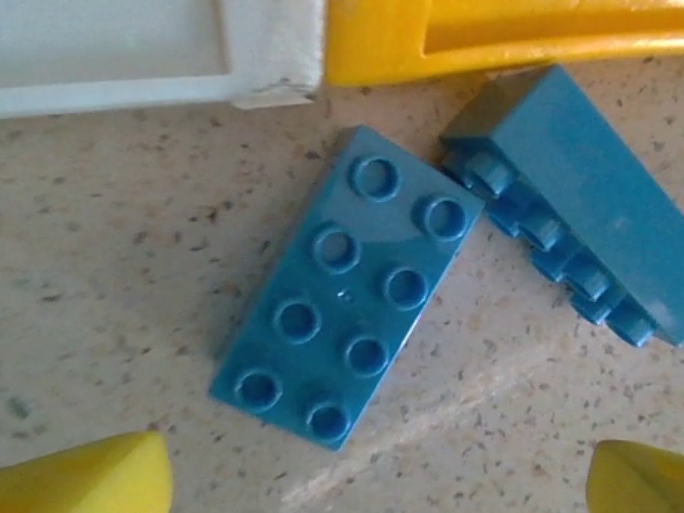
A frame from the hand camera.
- What does one of the blue bricks measure across (cm)?
- 3.1 cm
- In the real world, how long is one of the blue bricks (cm)?
- 6.2 cm
- From the camera, how far is the blue bricks (cm)?
- 11.8 cm
